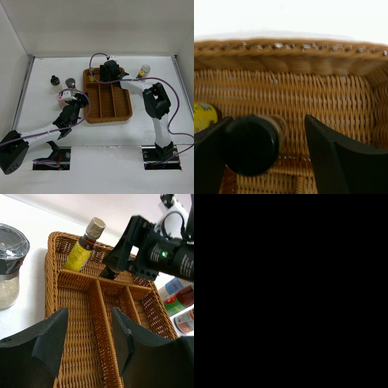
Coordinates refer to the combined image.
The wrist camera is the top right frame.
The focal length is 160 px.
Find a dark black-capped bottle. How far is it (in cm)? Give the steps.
Position in the image: (251, 143)
Edges: (245, 175), (255, 115)
Size in the image = √((255 − 245)² + (175 − 115)²) = 61 px
True size ≈ 4.0 cm
Depth = focal length × true size ÷ size in the image = 160 × 4.0 ÷ 61 = 10.5 cm
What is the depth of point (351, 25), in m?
0.22
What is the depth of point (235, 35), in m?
0.24
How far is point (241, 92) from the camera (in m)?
0.22
